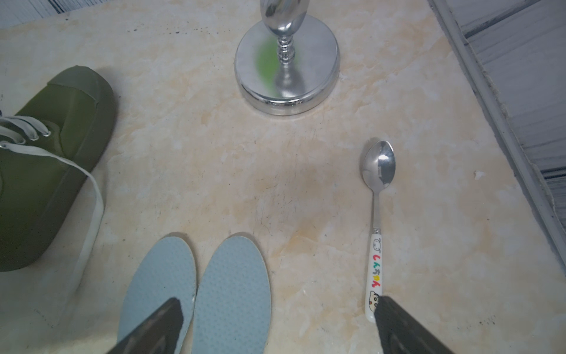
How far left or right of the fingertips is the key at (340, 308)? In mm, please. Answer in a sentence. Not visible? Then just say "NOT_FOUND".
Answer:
NOT_FOUND
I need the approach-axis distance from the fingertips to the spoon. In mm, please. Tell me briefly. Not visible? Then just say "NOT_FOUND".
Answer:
Something like 126 mm.
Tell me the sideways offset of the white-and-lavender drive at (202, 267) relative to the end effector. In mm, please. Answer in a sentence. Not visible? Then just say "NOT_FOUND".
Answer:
NOT_FOUND
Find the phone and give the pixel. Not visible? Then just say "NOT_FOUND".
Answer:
NOT_FOUND
